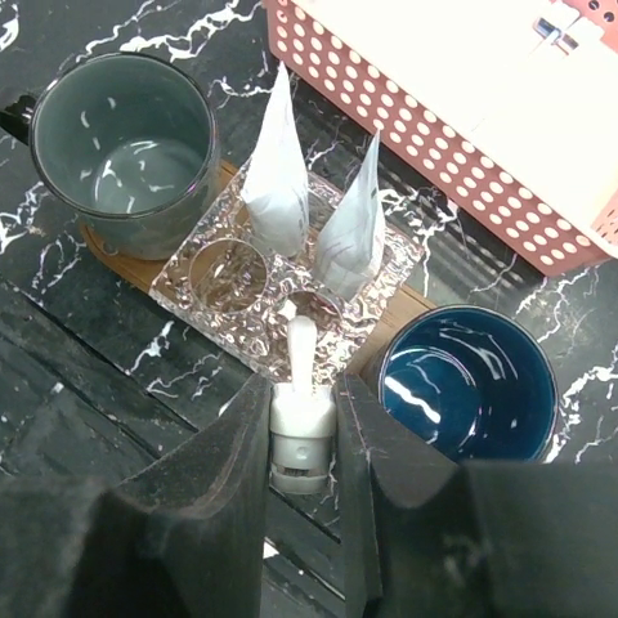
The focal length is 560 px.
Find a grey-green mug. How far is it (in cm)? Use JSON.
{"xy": [116, 129], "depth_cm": 32.9}
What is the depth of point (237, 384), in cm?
36.7
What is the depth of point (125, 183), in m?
0.353
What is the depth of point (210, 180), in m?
0.281
